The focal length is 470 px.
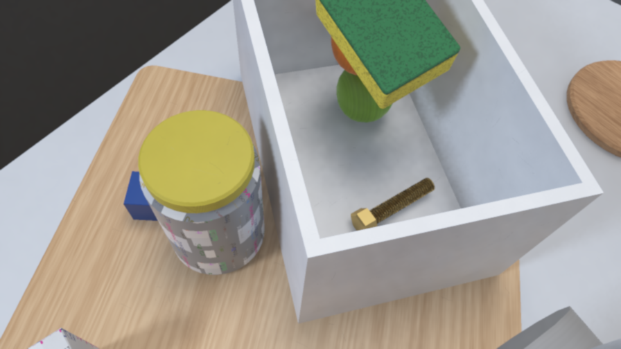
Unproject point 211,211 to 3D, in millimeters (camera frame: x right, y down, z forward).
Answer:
(-70, 26, 331)

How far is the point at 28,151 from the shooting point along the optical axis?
494 millimetres

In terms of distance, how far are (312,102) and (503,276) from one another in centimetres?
27.5

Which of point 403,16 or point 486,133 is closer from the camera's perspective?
point 403,16

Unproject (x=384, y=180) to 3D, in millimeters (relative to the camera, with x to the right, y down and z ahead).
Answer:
(78, 6, 497)

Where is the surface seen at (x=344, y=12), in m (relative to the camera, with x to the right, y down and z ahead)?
(0.028, -0.135, 0.388)

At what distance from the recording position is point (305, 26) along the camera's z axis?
1.671 ft

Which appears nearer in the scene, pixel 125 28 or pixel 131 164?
pixel 131 164

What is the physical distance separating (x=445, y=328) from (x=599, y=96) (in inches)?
13.69

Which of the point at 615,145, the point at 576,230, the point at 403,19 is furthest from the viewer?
the point at 615,145

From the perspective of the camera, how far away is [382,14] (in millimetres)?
386

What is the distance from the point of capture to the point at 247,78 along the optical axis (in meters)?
0.47

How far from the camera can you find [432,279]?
0.40 m

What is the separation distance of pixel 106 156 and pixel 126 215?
0.246ft

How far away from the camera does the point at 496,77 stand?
15.04 inches

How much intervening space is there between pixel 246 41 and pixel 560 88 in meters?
0.41

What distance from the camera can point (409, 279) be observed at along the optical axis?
380 millimetres

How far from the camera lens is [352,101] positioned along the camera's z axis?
0.49m

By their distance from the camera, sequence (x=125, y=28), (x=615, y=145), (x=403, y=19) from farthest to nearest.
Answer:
(x=125, y=28), (x=615, y=145), (x=403, y=19)

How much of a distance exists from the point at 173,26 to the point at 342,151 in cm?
59.0

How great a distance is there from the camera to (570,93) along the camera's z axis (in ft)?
1.85

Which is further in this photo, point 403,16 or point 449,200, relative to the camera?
point 449,200

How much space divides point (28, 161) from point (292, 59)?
305 millimetres
